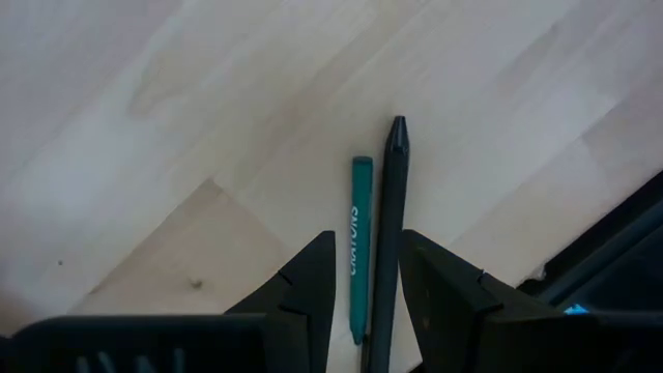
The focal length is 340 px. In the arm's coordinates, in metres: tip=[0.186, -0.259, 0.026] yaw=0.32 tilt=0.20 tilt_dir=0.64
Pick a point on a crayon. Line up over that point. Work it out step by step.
Crayon: at (356, 244)
Going straight down, the gripper lands at: (344, 214)
Error right in the image ~ 0.005 m
Error up in the image ~ -0.012 m
Image right, in the arm's axes = (cos(yaw), sin(yaw)) = (cos(0.32), sin(0.32)) = (0.949, 0.315)
Image up, in the arm's axes = (-sin(yaw), cos(yaw)) = (-0.315, 0.949)
Move = error right * image right + error up * image up = 0.005 * (0.949, 0.315) + (-0.012) * (-0.315, 0.949) = (0.009, -0.010) m
New position = tip + move = (0.186, -0.259) + (0.009, -0.010) = (0.195, -0.269) m
Distance to move = sqrt(0.009**2 + (-0.010)**2) = 0.013 m
Lined up before moving (within 0.02 m)? 0.013 < 0.02, so yes
